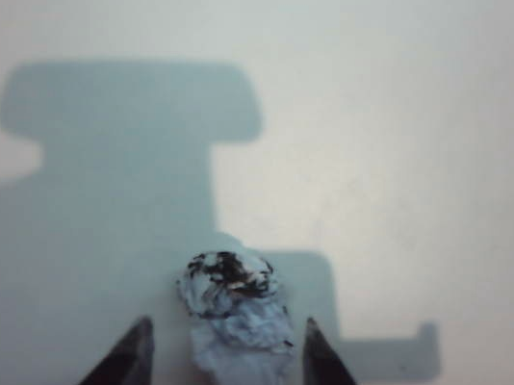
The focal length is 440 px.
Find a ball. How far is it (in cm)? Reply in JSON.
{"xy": [235, 298], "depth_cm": 12.8}
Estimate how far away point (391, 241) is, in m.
0.15
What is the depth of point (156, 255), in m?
0.15
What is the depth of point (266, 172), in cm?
14.9
